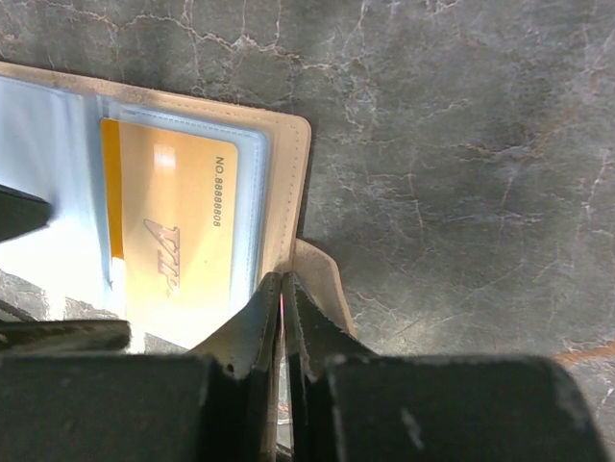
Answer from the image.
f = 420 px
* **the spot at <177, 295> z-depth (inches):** 7
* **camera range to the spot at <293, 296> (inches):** 4
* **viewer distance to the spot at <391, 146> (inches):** 5
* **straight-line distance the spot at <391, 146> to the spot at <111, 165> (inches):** 4
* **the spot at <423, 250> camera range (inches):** 5
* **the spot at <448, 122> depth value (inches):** 5
